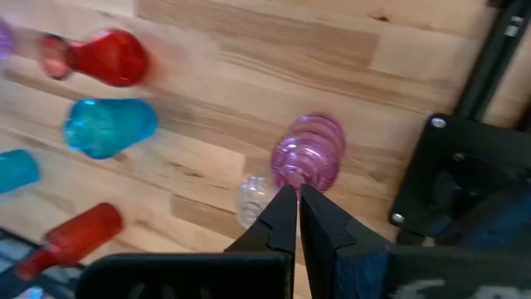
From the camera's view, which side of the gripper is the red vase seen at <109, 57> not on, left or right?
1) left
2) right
2)
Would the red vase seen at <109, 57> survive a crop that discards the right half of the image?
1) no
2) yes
2)
